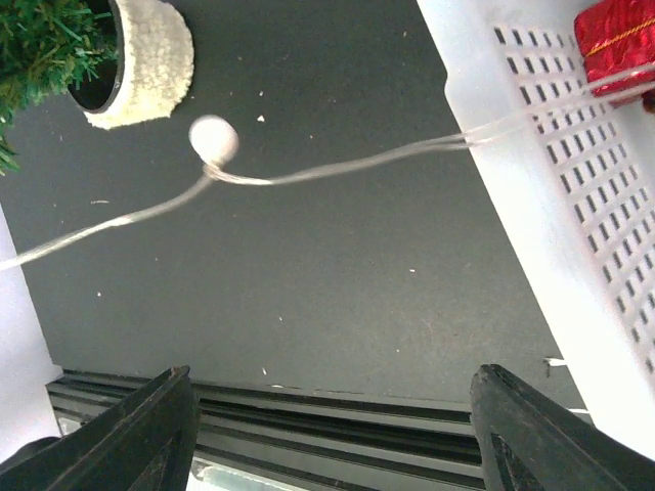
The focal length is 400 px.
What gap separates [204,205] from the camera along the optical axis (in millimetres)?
363

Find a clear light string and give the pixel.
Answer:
[338, 167]

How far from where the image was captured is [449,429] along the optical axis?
0.28m

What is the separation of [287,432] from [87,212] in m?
0.36

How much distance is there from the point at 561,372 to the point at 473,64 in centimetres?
18.6

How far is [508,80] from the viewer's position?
117 millimetres

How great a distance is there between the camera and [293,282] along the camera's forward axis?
12.72 inches

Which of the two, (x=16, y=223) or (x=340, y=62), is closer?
(x=340, y=62)

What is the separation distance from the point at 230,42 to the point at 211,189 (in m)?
0.12

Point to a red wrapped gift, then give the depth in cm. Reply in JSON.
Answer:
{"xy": [614, 36], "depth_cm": 13.8}

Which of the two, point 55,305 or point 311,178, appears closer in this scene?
point 311,178

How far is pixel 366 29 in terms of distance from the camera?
24.2cm

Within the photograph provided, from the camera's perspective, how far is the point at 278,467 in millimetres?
389

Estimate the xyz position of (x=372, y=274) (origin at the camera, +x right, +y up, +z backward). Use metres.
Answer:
(0.034, -0.019, -0.279)

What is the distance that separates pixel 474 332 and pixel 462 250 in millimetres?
53

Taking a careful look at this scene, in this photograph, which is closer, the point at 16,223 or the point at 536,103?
the point at 536,103

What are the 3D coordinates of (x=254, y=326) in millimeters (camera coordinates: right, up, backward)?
(-62, -72, -362)

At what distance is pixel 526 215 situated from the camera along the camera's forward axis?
0.12 m

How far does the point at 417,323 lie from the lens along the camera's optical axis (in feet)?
0.88
